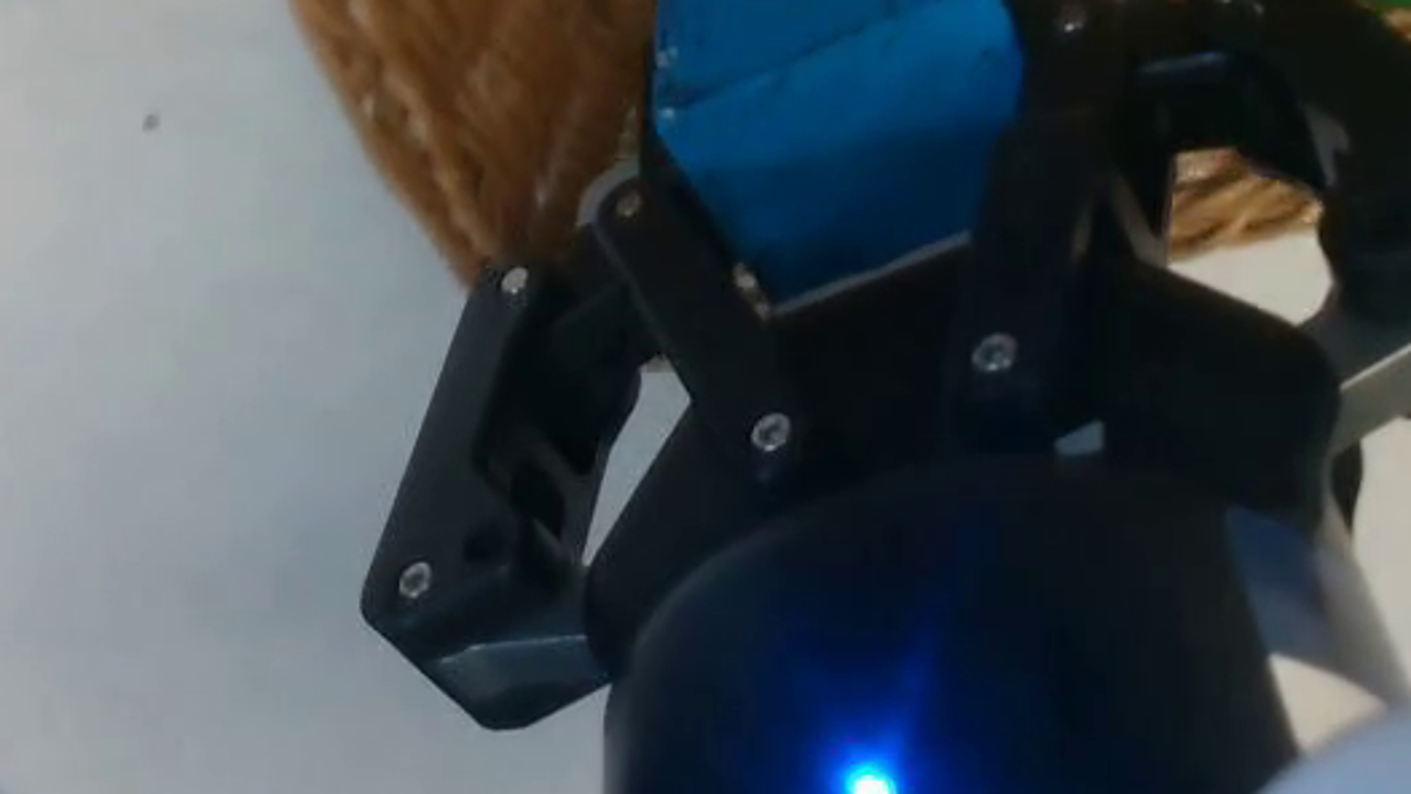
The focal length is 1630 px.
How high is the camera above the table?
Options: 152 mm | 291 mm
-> 291 mm
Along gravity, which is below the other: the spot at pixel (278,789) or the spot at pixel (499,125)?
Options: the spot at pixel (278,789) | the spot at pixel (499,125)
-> the spot at pixel (278,789)
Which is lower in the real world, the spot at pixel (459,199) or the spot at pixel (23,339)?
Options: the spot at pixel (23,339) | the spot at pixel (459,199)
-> the spot at pixel (23,339)
